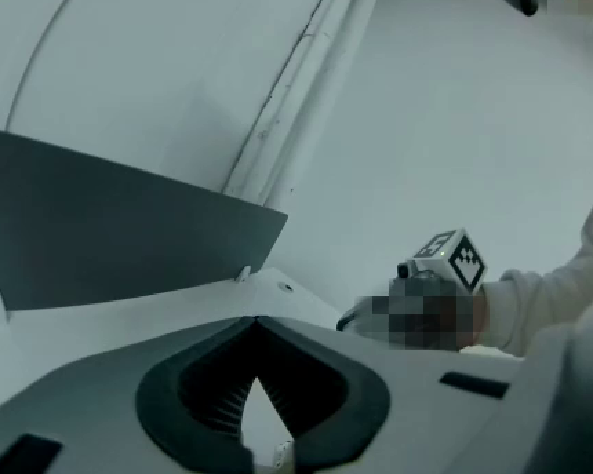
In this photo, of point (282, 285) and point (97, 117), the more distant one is point (282, 285).
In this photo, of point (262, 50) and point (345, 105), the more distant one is point (345, 105).
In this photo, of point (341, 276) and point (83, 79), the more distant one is point (341, 276).
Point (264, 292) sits 75 cm from the camera.
